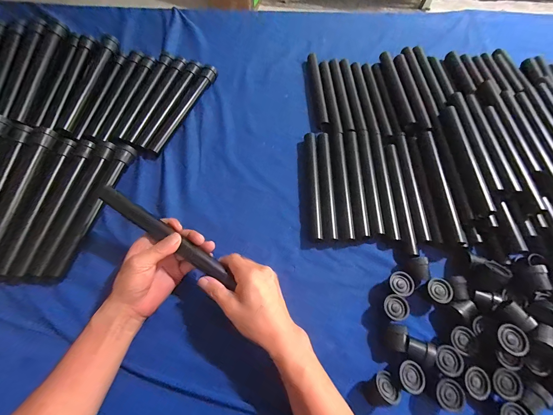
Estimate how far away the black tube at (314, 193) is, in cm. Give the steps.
Opposite edges: (308, 133), (316, 240)
Actual size ≈ 20.0 cm
Size in the image = √((316 - 308)² + (240 - 133)²) = 107 px
Focal length ≈ 260 px
Depth = focal length · actual size / size in the image = 260 · 20.0 / 107 = 48.6 cm
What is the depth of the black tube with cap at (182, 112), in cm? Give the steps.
Opposite edges: (213, 67), (152, 153)
Actual size ≈ 22.3 cm
Size in the image = √((213 - 152)² + (153 - 67)²) = 105 px
Depth = focal length · actual size / size in the image = 260 · 22.3 / 105 = 55.2 cm
